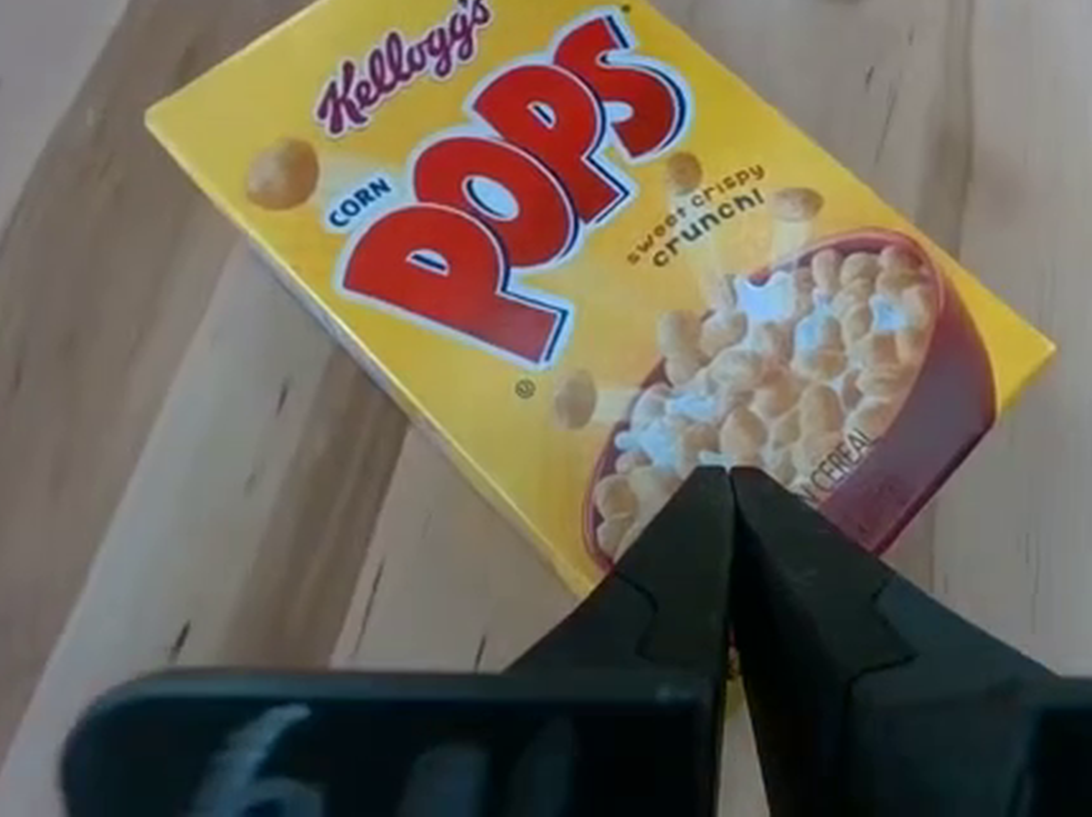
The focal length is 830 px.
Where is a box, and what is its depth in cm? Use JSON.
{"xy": [631, 293], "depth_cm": 11.5}
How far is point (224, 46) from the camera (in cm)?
16.2
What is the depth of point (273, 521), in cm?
13.6
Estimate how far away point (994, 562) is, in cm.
14.3
